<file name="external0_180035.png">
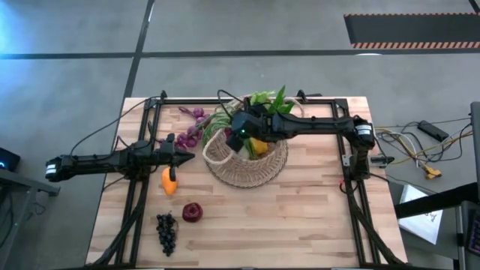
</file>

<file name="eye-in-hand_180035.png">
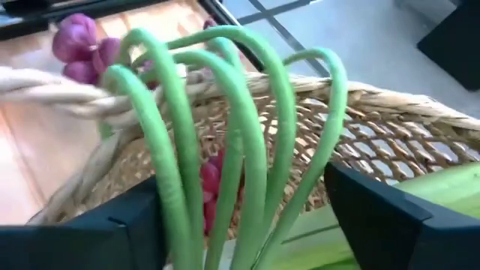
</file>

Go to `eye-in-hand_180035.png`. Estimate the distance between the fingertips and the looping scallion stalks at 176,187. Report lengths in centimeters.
4.6 centimeters.
